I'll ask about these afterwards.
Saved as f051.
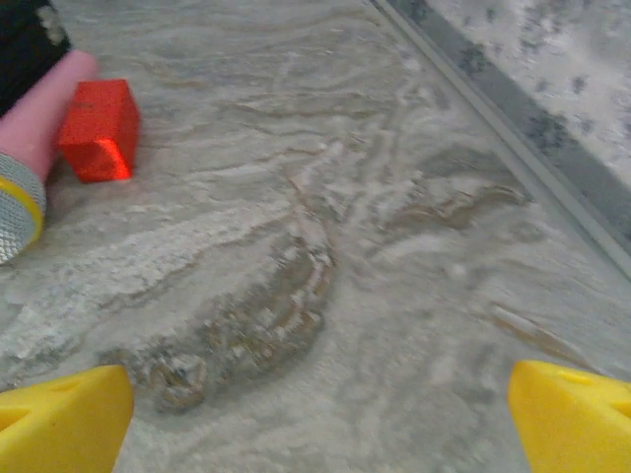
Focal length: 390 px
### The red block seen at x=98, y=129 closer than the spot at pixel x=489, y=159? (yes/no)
Yes

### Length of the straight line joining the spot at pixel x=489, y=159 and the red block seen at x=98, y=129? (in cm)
23.6

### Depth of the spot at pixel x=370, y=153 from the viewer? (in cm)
24.9

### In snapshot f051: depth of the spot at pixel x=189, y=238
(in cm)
20.4

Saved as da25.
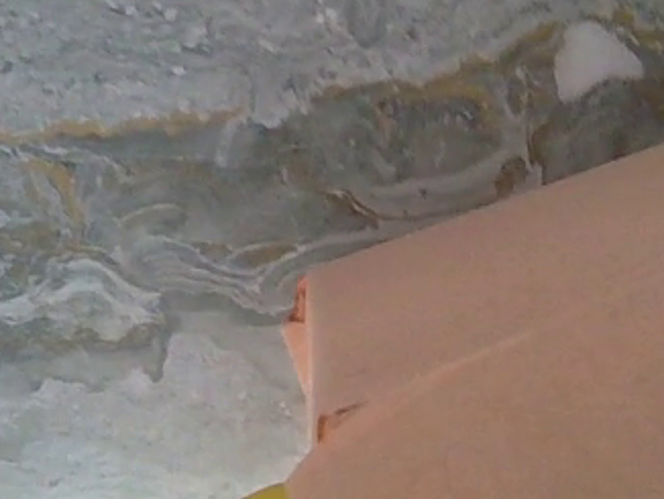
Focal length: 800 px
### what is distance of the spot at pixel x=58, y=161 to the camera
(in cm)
19.4

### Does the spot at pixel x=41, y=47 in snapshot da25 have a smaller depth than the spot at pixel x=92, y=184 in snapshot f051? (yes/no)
Yes

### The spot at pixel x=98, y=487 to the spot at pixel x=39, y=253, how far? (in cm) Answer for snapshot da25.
6.5

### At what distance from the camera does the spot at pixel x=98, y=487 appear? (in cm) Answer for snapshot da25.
21.1

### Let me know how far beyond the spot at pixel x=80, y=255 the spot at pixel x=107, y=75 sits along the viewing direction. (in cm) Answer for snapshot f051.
9.6

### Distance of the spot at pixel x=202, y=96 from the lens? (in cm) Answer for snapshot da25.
19.2

